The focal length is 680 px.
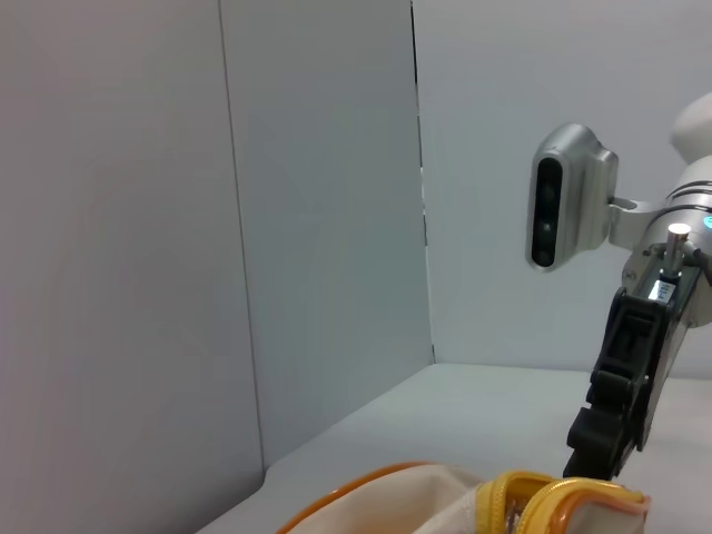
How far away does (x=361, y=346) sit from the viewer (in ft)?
2.70

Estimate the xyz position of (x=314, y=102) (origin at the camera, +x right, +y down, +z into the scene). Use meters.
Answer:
(-0.037, -0.182, 0.738)

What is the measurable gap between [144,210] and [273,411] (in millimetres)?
247

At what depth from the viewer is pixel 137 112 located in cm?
52.2

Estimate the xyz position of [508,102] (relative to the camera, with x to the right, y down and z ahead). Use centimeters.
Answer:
(21.1, -22.1, 89.7)

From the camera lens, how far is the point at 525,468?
0.62m

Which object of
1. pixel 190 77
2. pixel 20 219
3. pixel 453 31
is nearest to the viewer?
pixel 20 219

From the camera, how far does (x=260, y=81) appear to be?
656 mm

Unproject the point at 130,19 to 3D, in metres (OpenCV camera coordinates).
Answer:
(-0.165, -0.190, 0.517)

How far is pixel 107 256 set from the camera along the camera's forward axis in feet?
1.63

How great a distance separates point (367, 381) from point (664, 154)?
0.45 m

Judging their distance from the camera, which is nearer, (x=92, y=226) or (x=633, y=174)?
(x=92, y=226)

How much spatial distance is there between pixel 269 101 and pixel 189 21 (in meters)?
0.12

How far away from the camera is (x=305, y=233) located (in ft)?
2.36

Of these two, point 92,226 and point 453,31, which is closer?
point 92,226

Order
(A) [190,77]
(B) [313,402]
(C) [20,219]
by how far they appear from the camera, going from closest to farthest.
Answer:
(C) [20,219] → (A) [190,77] → (B) [313,402]

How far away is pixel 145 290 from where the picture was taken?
52.5 cm

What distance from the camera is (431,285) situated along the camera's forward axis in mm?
998

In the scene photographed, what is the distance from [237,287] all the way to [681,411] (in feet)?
1.60

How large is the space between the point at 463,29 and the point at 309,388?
0.53m

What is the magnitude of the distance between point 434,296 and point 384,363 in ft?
0.56

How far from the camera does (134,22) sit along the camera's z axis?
1.708ft

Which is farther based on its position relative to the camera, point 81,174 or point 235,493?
point 235,493
